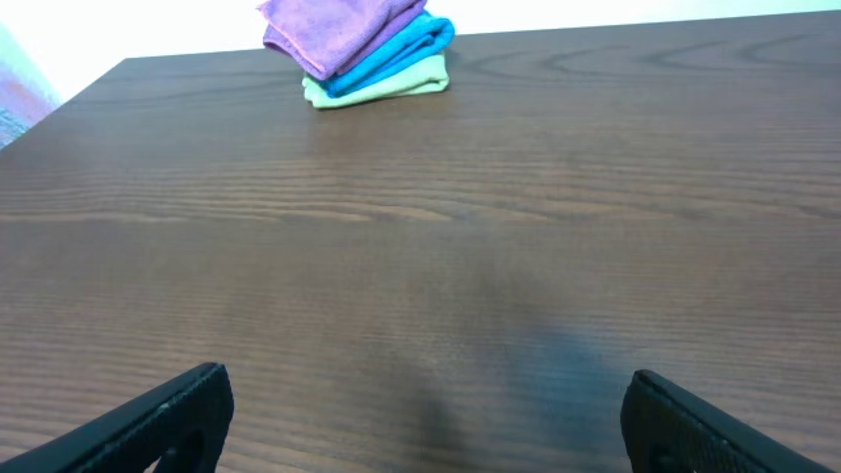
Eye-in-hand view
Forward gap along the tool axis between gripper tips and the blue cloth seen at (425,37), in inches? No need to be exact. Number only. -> 17
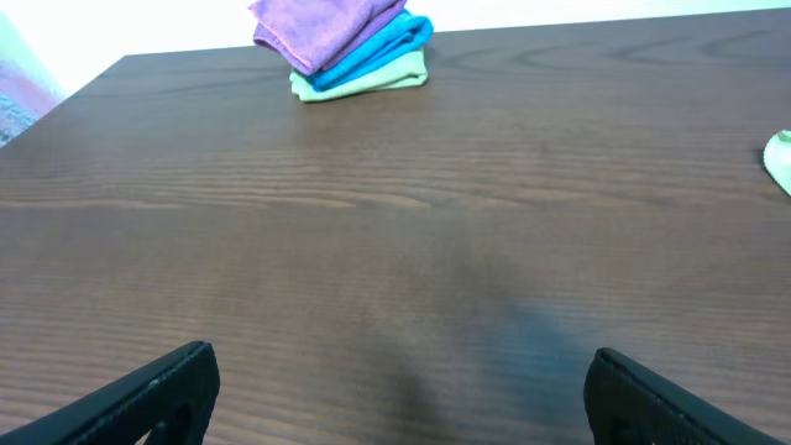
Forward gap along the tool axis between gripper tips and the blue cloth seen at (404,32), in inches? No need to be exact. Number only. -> 16
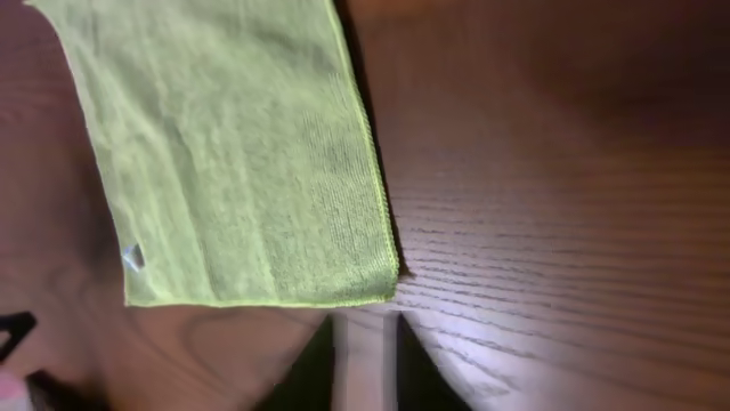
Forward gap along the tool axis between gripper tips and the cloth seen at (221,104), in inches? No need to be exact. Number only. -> 7
